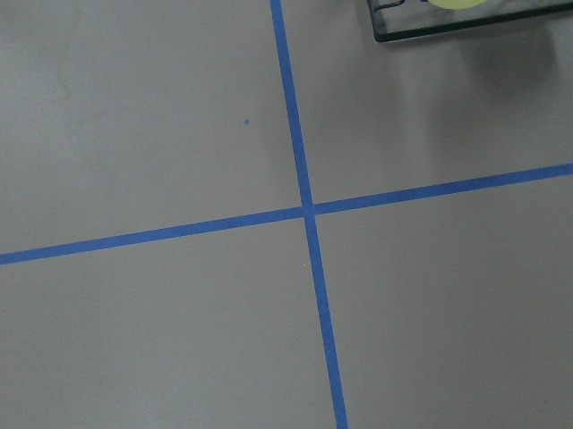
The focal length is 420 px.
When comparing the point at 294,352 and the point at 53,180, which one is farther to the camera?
the point at 53,180

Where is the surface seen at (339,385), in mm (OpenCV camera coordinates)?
(48, 152, 373)

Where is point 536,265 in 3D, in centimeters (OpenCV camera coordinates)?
(22.0, 4.4, 36.5)

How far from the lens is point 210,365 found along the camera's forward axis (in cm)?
38.2

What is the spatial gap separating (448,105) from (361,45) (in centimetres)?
9.8

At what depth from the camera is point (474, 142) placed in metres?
0.373

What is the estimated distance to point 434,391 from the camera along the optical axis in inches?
14.43

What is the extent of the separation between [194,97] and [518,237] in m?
0.322

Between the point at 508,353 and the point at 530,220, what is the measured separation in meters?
0.119

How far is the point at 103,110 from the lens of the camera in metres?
0.401

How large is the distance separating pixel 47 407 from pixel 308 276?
277 millimetres

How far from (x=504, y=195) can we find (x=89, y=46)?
1.360ft

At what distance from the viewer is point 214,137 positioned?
39.2 centimetres

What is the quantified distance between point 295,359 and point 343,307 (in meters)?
0.064

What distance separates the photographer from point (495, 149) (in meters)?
0.372

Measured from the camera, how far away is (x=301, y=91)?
0.387 metres

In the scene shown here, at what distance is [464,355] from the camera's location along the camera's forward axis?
14.41 inches

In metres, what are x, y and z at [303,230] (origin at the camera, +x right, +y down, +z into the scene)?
(0.016, 0.013, 0.381)

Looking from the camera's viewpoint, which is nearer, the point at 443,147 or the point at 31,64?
the point at 443,147

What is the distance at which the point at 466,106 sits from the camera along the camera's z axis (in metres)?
0.375
